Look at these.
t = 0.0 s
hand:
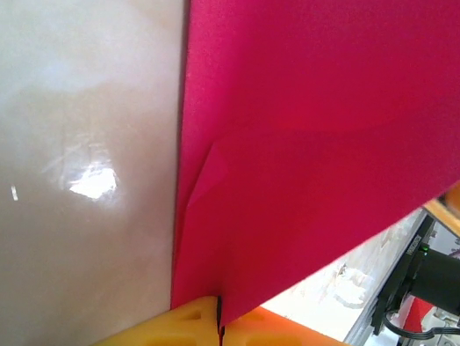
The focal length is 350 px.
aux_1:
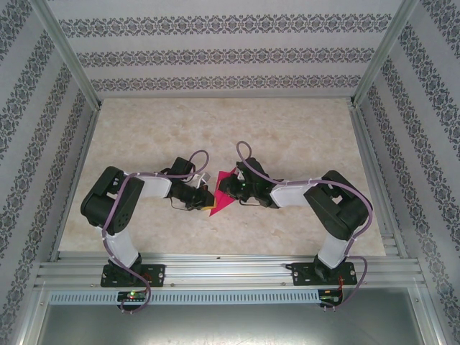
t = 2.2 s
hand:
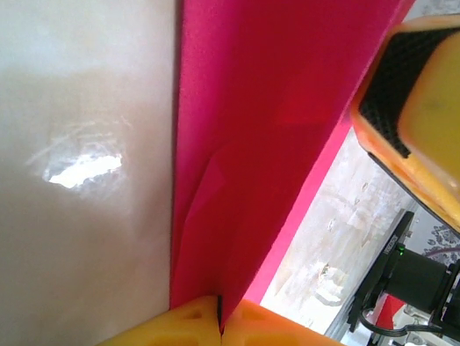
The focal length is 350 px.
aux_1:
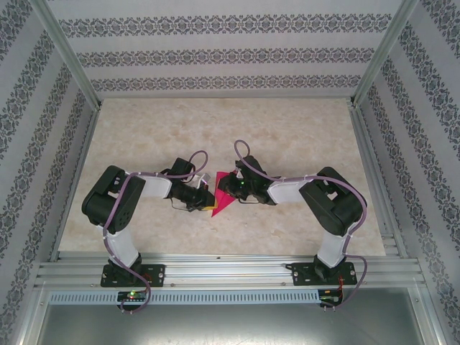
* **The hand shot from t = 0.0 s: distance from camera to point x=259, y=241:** 7 cm
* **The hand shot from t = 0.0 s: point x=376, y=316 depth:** 37 cm
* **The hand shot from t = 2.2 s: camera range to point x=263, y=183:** 6 cm
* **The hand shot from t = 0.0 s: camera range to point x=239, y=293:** 7 cm
